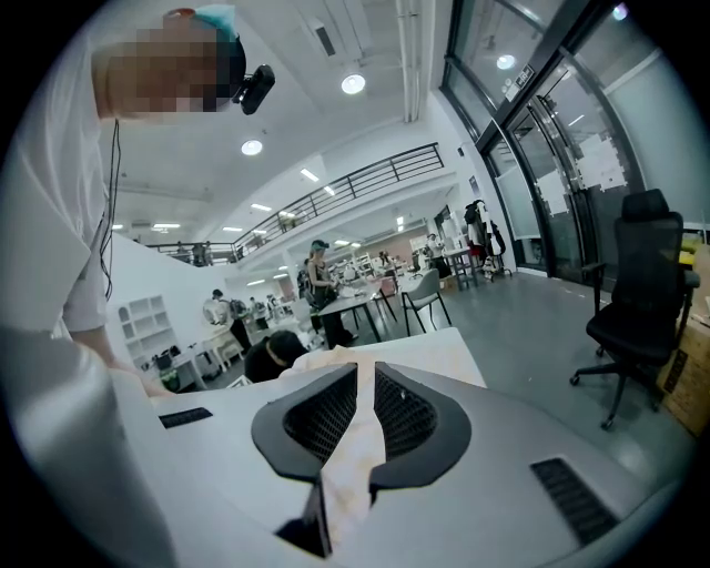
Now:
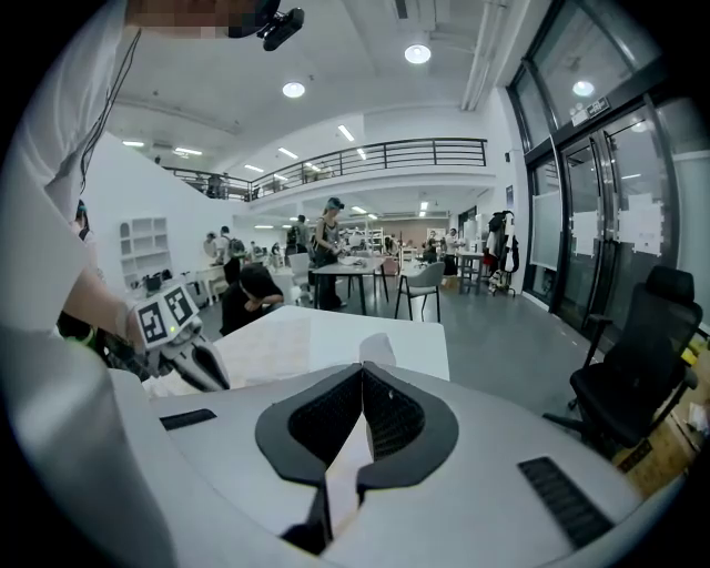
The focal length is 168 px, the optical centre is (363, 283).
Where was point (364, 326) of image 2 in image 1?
[388, 351]
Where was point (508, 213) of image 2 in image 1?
[479, 202]
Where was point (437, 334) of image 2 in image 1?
[454, 337]
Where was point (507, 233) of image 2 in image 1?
[484, 220]
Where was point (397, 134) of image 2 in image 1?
[356, 164]
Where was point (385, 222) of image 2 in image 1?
[369, 246]
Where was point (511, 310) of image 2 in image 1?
[513, 288]
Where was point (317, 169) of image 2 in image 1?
[293, 215]
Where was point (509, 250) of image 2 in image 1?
[491, 235]
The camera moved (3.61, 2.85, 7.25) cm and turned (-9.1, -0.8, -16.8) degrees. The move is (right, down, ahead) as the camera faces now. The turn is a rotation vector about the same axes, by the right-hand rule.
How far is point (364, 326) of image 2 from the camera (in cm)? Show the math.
Match in image 1: (388, 351)
Lens distortion: small
With the camera's turn undone = (388, 351) rotated by (9.1, 0.8, 16.8) degrees = (373, 326)
Parallax in x = 373 - 364 = 9 px, too small to triangulate
Depth: about 57.9 cm
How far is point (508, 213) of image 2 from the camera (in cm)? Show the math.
Match in image 1: (479, 202)
Lens distortion: too large to triangulate
Depth: about 252.1 cm
